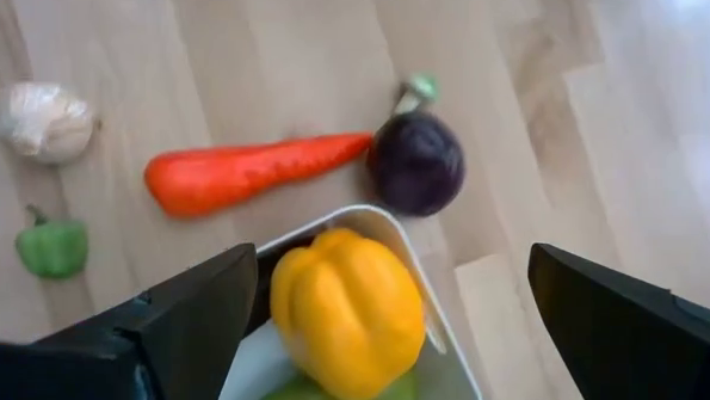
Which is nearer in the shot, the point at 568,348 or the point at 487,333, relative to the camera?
the point at 568,348

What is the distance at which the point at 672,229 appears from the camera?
32.4 cm

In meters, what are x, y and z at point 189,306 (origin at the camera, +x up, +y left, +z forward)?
(-0.020, 0.031, 0.072)

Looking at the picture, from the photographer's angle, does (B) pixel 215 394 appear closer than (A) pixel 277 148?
Yes

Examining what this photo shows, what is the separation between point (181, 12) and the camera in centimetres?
26.7

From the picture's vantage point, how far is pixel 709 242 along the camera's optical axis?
0.330 meters

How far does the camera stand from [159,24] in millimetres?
264

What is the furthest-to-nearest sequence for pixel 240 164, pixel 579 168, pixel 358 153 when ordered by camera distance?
pixel 579 168, pixel 358 153, pixel 240 164

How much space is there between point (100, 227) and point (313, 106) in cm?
15.9

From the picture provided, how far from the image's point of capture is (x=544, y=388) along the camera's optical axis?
0.288 metres

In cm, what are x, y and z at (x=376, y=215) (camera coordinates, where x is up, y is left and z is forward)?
(-0.8, -1.1, 20.0)

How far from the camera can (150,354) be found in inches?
2.43

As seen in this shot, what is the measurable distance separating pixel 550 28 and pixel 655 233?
0.641ft

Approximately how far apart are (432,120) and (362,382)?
162 mm

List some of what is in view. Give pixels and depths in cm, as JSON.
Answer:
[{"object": "yellow bell pepper", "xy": [346, 313], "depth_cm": 17.8}, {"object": "white shallow tray", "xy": [444, 376], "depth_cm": 22.7}]

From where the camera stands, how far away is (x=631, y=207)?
0.318 meters

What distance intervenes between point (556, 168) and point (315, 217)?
0.198m

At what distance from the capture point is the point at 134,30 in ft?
0.856
